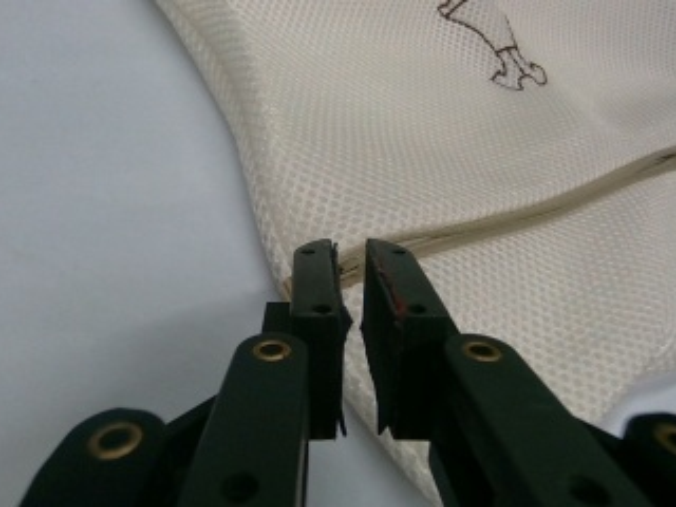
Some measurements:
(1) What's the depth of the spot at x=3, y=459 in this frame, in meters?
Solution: 0.10 m
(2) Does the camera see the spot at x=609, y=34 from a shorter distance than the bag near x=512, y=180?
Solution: Nope
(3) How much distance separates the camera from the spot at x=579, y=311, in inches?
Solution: 7 in
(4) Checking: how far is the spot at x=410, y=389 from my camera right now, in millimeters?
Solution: 77 mm
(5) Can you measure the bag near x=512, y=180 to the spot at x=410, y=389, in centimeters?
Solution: 16 cm
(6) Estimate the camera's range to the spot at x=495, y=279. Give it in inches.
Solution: 7 in
